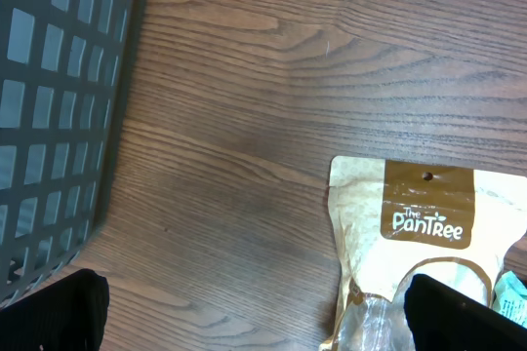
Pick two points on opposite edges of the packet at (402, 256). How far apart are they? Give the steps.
Actual span ≈ 13.1 cm
Opposite edges: (337, 253), (502, 263)
Span in the image = √((502 − 337)² + (263 − 253)²) = 165 px
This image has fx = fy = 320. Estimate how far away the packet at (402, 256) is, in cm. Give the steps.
Distance from the camera = focal length × actual span ÷ span in the image = 320 × 13.1 ÷ 165 = 25.4 cm
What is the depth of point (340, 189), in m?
0.272
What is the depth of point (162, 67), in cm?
30.2
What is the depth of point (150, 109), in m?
0.309
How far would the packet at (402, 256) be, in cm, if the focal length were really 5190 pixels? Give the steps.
Distance from the camera = focal length × actual span ÷ span in the image = 5190 × 13.1 ÷ 165 = 412.1 cm
